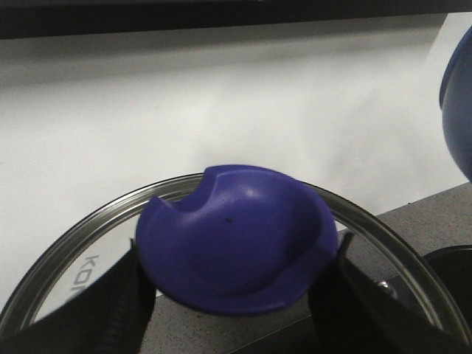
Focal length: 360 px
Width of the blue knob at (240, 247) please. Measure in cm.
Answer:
Approx. 5.8 cm
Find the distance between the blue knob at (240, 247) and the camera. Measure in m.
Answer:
Approx. 0.114 m
